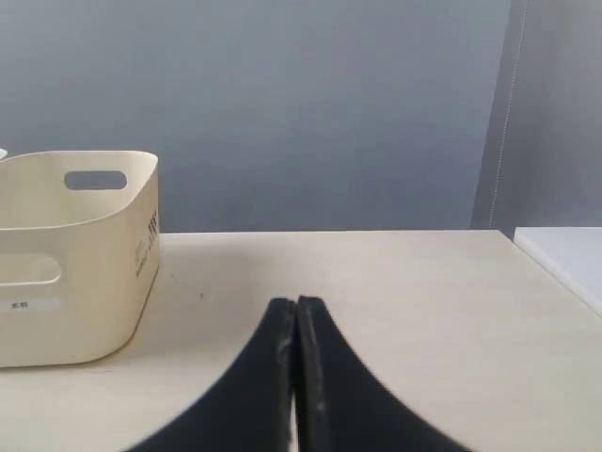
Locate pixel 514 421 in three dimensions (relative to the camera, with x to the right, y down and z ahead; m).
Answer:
(0.174, 0.174, 0.378)

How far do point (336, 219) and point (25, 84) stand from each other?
0.663m

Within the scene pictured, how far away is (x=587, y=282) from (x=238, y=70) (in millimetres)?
667

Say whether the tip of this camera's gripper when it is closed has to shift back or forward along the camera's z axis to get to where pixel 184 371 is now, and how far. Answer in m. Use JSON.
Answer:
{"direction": "forward", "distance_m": 0.304}

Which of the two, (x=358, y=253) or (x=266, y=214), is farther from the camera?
(x=266, y=214)

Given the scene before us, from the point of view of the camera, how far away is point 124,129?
915mm

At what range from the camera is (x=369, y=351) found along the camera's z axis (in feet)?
1.489

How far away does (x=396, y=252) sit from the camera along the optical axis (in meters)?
0.646

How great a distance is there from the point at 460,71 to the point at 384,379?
71.1cm

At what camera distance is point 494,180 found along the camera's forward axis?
3.382 ft

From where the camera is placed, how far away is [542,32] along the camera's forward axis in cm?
86.2

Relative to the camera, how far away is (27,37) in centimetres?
83.4

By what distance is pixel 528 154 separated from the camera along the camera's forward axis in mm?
934

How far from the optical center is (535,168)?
0.917m

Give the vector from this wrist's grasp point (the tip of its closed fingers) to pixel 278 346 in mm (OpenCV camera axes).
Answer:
(-4, -5, -30)

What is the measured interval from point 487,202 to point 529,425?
74.6cm

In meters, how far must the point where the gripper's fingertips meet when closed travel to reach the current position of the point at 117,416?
0.325

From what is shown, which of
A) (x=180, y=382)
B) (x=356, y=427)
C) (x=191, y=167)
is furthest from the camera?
(x=191, y=167)

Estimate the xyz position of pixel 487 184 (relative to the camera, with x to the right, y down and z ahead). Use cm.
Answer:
(41.9, -5.0, 104.0)

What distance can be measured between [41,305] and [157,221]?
0.644 ft

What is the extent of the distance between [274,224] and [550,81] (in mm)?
606

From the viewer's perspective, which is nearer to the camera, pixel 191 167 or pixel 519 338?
pixel 519 338

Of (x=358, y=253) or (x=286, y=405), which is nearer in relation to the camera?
(x=286, y=405)

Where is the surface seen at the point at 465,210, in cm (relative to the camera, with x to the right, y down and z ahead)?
(37.7, 0.9, 106.3)

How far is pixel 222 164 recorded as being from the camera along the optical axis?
959 mm

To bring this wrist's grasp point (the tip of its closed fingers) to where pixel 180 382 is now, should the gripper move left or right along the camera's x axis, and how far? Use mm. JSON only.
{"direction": "left", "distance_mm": 105}

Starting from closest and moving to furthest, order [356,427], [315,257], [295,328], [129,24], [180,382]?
[356,427] → [295,328] → [180,382] → [315,257] → [129,24]
